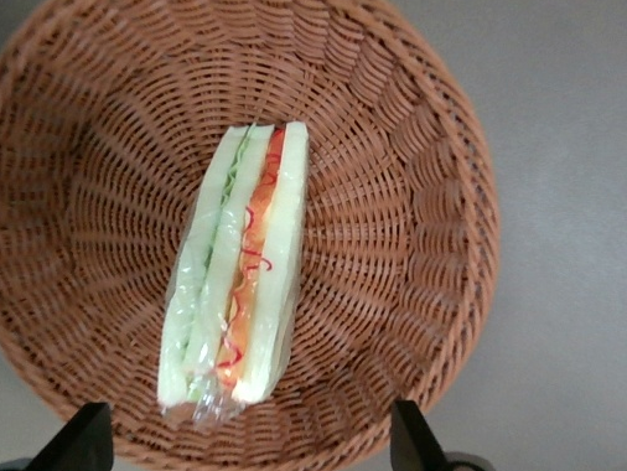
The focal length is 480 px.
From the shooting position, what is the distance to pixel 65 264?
1.027 ft

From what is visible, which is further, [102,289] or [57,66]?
[102,289]

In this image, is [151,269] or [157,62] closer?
[157,62]

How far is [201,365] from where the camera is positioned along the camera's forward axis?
19.7cm

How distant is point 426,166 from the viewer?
264mm

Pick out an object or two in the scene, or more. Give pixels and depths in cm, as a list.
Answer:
- basket (434, 202): 26.8 cm
- sandwich (236, 269): 21.5 cm

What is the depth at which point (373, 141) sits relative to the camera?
0.28 m

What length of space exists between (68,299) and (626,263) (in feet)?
1.16

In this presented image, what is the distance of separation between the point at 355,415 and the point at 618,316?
17.8 cm

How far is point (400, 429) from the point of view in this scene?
135 millimetres

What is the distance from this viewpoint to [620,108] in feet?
0.92

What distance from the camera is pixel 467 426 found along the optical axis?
319 mm

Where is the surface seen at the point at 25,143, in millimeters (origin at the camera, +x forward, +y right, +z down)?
(272, -162, -52)

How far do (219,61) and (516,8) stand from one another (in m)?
0.17

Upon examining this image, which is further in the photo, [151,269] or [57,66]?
[151,269]

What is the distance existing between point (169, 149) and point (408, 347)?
0.611 feet

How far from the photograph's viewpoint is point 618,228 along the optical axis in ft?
0.95

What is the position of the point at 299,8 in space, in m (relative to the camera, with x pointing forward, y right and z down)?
(0.243, -0.007, -0.112)
